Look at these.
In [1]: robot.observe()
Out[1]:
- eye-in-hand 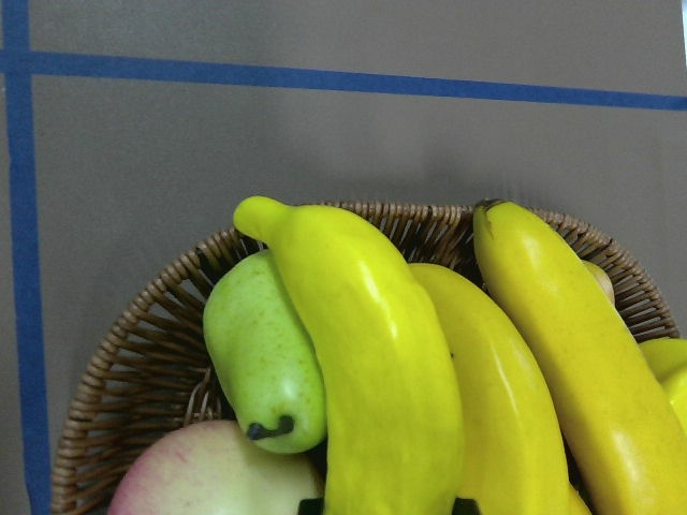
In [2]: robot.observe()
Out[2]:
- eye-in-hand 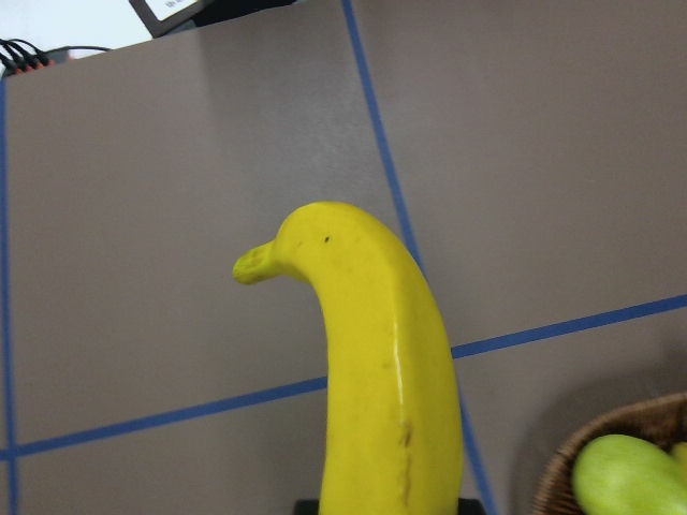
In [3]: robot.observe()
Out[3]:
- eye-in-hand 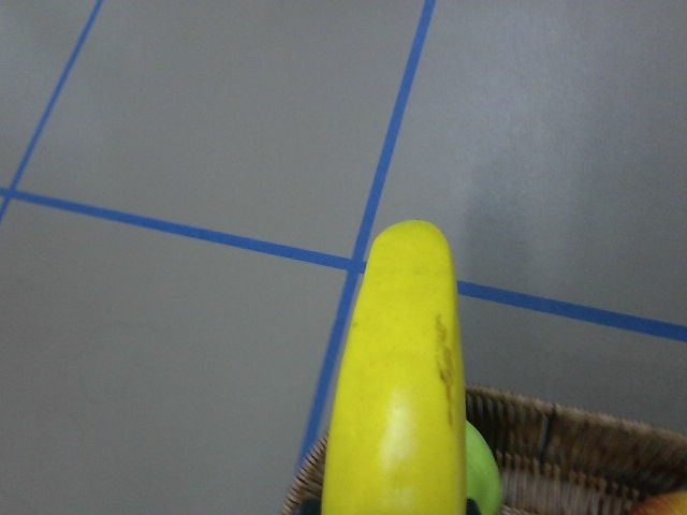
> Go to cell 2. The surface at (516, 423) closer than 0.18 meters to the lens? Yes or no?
no
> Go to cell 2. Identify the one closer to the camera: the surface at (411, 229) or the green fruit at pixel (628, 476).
green fruit at pixel (628, 476)
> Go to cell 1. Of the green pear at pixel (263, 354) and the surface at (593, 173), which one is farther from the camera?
surface at (593, 173)
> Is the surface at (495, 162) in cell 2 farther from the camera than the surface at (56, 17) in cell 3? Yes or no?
no
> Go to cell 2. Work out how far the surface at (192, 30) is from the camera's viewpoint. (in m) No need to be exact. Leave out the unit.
0.52
